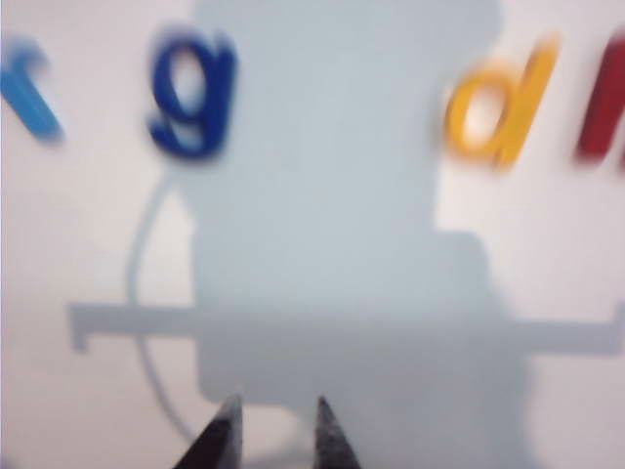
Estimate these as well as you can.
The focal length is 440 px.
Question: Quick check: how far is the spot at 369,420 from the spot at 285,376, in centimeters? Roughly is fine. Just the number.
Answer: 3

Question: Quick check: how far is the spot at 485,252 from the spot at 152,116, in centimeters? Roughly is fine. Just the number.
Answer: 11

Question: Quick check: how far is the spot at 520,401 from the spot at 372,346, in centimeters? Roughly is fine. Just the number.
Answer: 5

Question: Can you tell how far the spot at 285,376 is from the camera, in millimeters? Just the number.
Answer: 152

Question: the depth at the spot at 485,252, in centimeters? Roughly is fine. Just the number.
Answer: 14

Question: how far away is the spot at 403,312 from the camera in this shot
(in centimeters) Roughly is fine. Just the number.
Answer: 14

